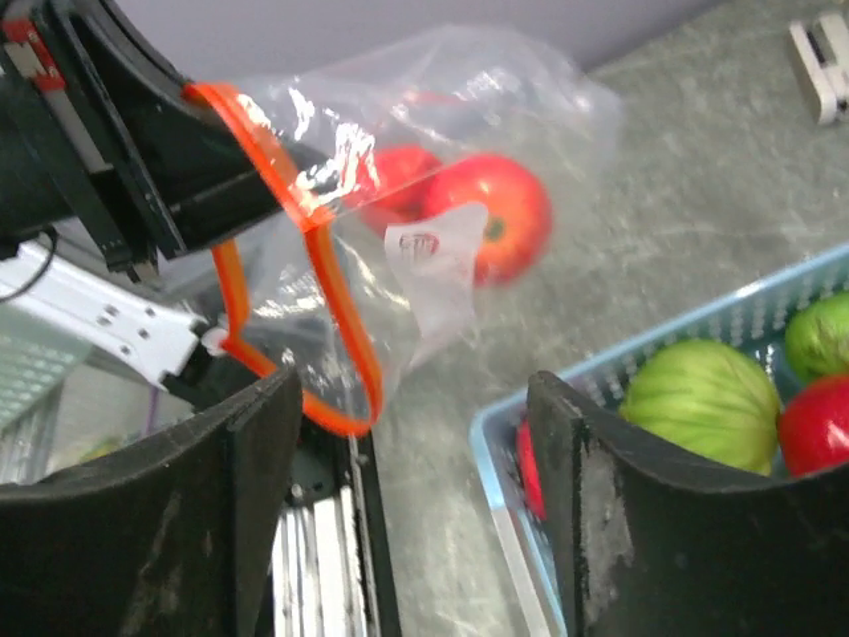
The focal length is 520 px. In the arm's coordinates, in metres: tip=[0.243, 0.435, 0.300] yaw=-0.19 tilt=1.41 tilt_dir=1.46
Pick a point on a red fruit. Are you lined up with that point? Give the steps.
Red fruit: pixel (815, 418)
Where the gripper would land if lowered straight down: (597, 514)
Offset right in the picture ≈ 0.134 m
Offset up in the picture ≈ 0.031 m
Picture right, in the arm's axes = (cos(yaw), sin(yaw)) = (cos(-0.19), sin(-0.19)) = (0.982, -0.189)
Picture up, in the arm's axes = (-sin(yaw), cos(yaw)) = (0.189, 0.982)
Move = offset right × picture right + offset up × picture up = 0.134 × (0.982, -0.189) + 0.031 × (0.189, 0.982) = (0.137, 0.005) m
New position = tip + move = (0.243, 0.435) + (0.137, 0.005) = (0.380, 0.440) m
Length of the move = √(0.137² + 0.005²) = 0.137 m
Lined up (within 0.02 m)? 0.137 ≥ 0.02, so no
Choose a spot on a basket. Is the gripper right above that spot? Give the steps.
Basket: pixel (750, 317)
Where the gripper would land if lowered straight down: (597, 514)
Offset right in the picture ≈ 0.123 m
Offset up in the picture ≈ 0.107 m
Picture right, in the arm's axes = (cos(yaw), sin(yaw)) = (cos(-0.19), sin(-0.19)) = (0.982, -0.189)
Picture up, in the arm's axes = (-sin(yaw), cos(yaw)) = (0.189, 0.982)
Move = offset right × picture right + offset up × picture up = 0.123 × (0.982, -0.189) + 0.107 × (0.189, 0.982) = (0.141, 0.082) m
New position = tip + move = (0.243, 0.435) + (0.141, 0.082) = (0.384, 0.517) m
Length of the move = √(0.141² + 0.082²) = 0.163 m
Lined up (within 0.02 m)? 0.163 ≥ 0.02, so no
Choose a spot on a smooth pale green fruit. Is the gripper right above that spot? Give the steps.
Smooth pale green fruit: pixel (703, 397)
Where the gripper would land if lowered straight down: (597, 514)
Offset right in the picture ≈ 0.081 m
Offset up in the picture ≈ 0.044 m
Picture right, in the arm's axes = (cos(yaw), sin(yaw)) = (cos(-0.19), sin(-0.19)) = (0.982, -0.189)
Picture up, in the arm's axes = (-sin(yaw), cos(yaw)) = (0.189, 0.982)
Move = offset right × picture right + offset up × picture up = 0.081 × (0.982, -0.189) + 0.044 × (0.189, 0.982) = (0.088, 0.028) m
New position = tip + move = (0.243, 0.435) + (0.088, 0.028) = (0.331, 0.463) m
Length of the move = √(0.088² + 0.028²) = 0.092 m
Lined up (within 0.02 m)? 0.092 ≥ 0.02, so no
